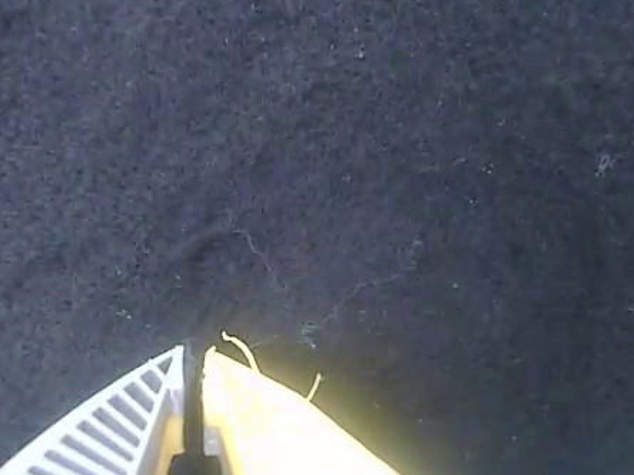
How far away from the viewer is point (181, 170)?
0.496ft

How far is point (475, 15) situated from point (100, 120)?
0.093m

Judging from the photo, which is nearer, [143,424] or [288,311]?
[143,424]

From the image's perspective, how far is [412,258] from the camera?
0.501 ft

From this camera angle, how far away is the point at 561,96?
15.9cm

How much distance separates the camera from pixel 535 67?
0.523ft

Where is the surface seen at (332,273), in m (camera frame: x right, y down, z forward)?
(0.004, 0.009, 0.151)

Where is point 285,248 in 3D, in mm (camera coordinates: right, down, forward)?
(-7, 3, 152)

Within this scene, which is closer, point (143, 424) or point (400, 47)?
point (143, 424)

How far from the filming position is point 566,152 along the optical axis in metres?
0.159

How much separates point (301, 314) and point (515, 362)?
0.164 ft

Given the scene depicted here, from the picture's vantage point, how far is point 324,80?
0.157 meters

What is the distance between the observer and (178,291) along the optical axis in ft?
0.488

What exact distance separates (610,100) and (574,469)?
3.36 inches

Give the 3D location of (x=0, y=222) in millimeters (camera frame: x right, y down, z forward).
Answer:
(-73, -4, 145)

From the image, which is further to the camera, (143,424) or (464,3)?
(464,3)

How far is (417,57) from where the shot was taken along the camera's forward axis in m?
0.158

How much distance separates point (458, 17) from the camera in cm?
15.9

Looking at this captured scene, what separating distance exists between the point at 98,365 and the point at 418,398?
74 mm

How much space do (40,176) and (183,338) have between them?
5.1 cm
